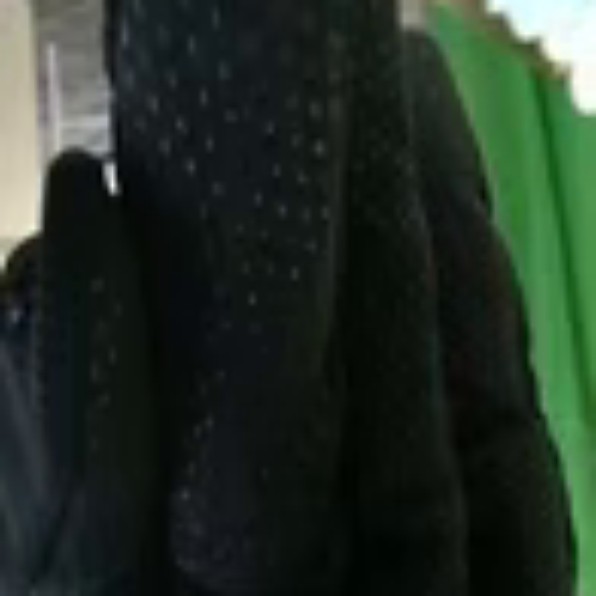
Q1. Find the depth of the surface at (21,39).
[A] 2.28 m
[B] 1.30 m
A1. [A]

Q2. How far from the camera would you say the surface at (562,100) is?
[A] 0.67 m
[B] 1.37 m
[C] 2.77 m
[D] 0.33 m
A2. [B]

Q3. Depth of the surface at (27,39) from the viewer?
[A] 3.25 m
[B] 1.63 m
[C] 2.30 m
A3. [C]

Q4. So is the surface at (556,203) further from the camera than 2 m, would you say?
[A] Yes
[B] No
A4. [B]

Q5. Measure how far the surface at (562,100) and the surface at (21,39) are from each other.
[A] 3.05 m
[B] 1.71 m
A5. [B]

